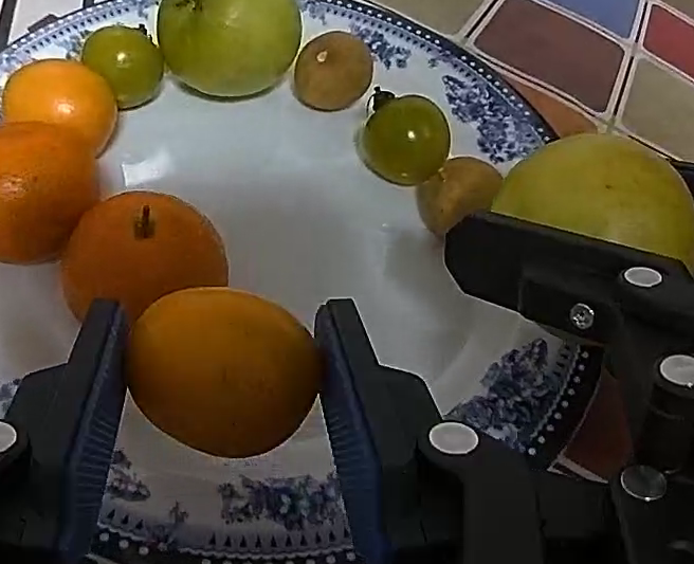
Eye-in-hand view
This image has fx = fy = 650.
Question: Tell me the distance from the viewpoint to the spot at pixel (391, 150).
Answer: 19.8 centimetres

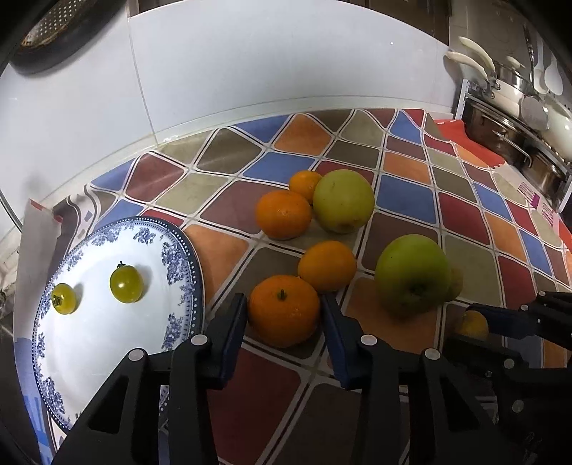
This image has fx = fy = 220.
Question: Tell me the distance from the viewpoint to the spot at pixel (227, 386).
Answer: 10.4 centimetres

